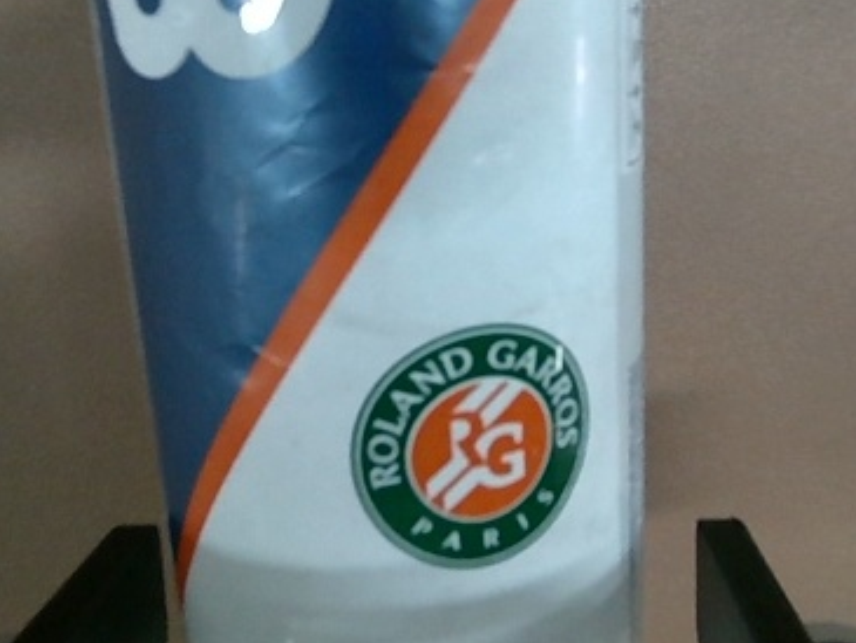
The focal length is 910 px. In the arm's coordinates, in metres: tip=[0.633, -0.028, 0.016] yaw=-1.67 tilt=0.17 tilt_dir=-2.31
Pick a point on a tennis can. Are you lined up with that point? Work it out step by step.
Tennis can: pixel (390, 228)
Spot straight below the gripper: (430, 538)
Gap right in the image ≈ -0.007 m
Gap up in the image ≈ 0.071 m
Image right, in the arm's axes = (cos(yaw), sin(yaw)) = (cos(-1.67), sin(-1.67)) = (-0.099, -0.995)
Image up, in the arm's axes = (-sin(yaw), cos(yaw)) = (0.995, -0.099)
Move = gap right * image right + gap up * image up = -0.007 * (-0.099, -0.995) + 0.071 * (0.995, -0.099) = (0.071, 0.000) m
New position = tip + move = (0.633, -0.028) + (0.071, 0.000) = (0.704, -0.028) m
Distance to move = sqrt(0.071^2 + 0.000^2) = 0.071 m
Lined up (within 0.02 m)? 0.071 >= 0.02, so no
